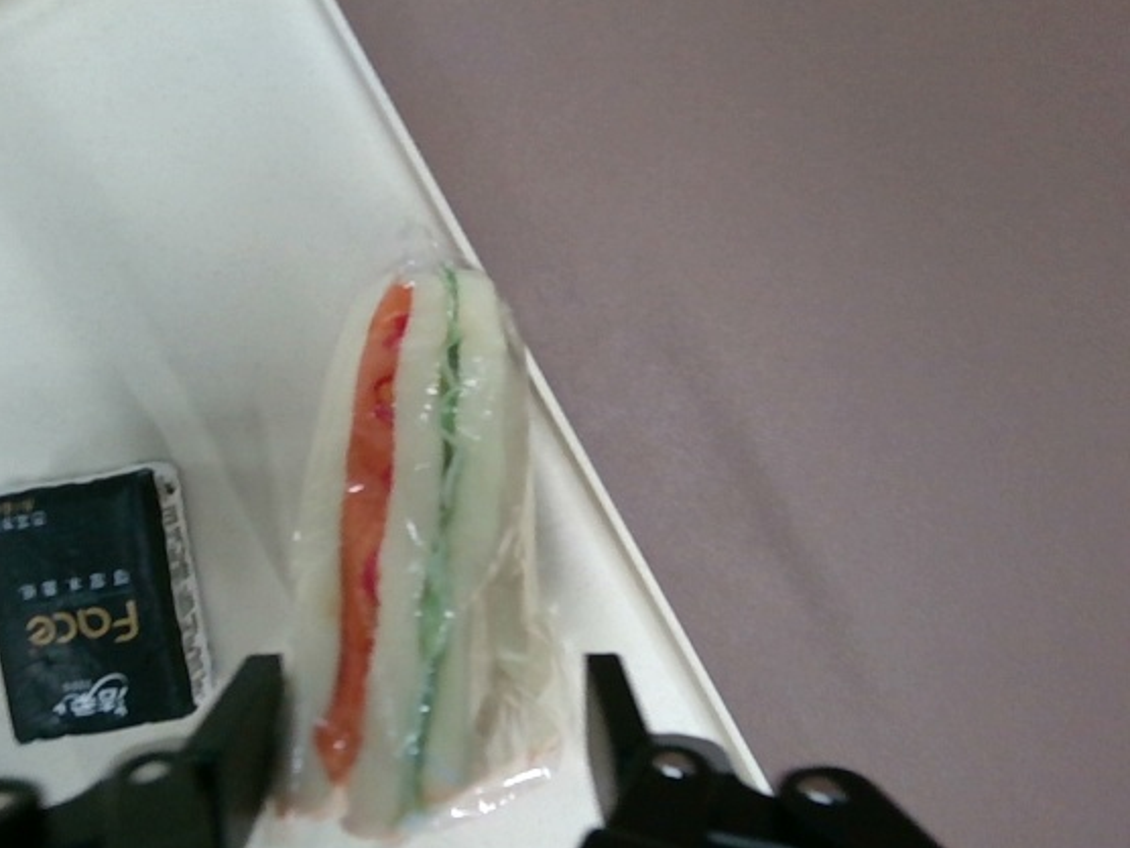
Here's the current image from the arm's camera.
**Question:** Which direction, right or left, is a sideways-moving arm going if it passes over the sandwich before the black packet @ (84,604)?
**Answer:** Left.

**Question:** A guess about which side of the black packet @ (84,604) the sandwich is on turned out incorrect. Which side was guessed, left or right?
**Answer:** Left.

